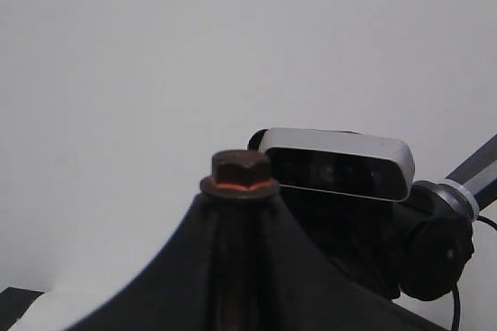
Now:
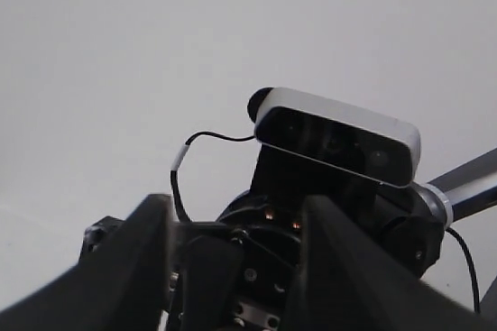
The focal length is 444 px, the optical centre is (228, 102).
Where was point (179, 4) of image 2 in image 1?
[179, 58]
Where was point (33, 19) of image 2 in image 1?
[52, 107]
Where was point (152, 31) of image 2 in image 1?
[161, 89]
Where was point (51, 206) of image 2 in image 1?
[111, 276]
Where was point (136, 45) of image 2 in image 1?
[150, 106]
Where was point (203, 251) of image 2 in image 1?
moved
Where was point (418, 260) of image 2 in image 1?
[452, 258]
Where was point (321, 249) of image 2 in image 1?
on the gripper
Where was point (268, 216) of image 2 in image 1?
moved
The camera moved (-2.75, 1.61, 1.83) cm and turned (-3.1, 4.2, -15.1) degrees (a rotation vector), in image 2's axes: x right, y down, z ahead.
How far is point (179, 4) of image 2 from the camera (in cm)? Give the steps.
Match in image 1: (179, 58)
Lens distortion: small
Without the rotation = (179, 58) rotated by (3.1, -4.2, 15.1) degrees = (162, 18)
Shift in x = 162 − 179 = -17 px
Pixels from centre = 162 − 228 = -66 px
Depth = (focal length × move right − pixels from centre × move ahead) ÷ shift = (444 × (-2.75) − (-66) × 1.83) ÷ (-17) = (-1221 − (-120.78)) ÷ (-17) = -1100.22 ÷ (-17) = 64.7 cm
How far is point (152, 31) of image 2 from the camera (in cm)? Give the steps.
Match in image 1: (161, 89)
Lens distortion: small
Without the rotation = (161, 89) rotated by (3.1, -4.2, 15.1) degrees = (136, 43)
Shift in x = 136 − 152 = -16 px
Pixels from centre = 136 − 228 = -92 px
Depth = (focal length × move right − pixels from centre × move ahead) ÷ shift = (444 × (-2.75) − (-92) × 1.83) ÷ (-16) = (-1221 − (-168.36)) ÷ (-16) = -1052.64 ÷ (-16) = 65.8 cm
